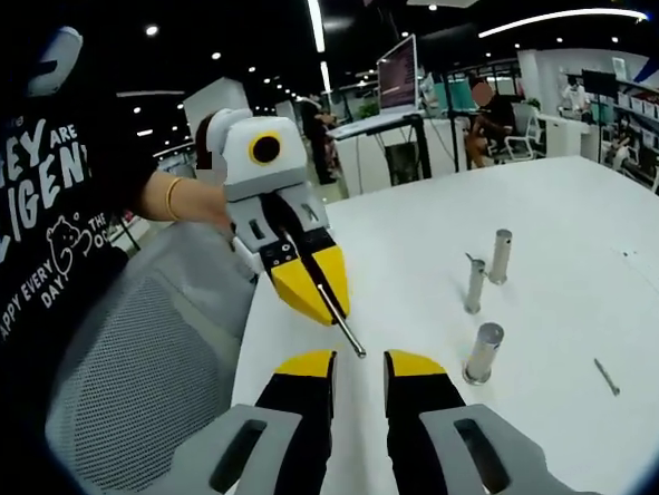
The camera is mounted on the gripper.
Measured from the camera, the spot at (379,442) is 13 centimetres away.
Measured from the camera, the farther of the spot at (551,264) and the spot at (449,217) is the spot at (449,217).
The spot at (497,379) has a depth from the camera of 14 centimetres.
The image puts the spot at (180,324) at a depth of 23 centimetres.
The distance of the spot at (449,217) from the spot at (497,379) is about 30 centimetres.
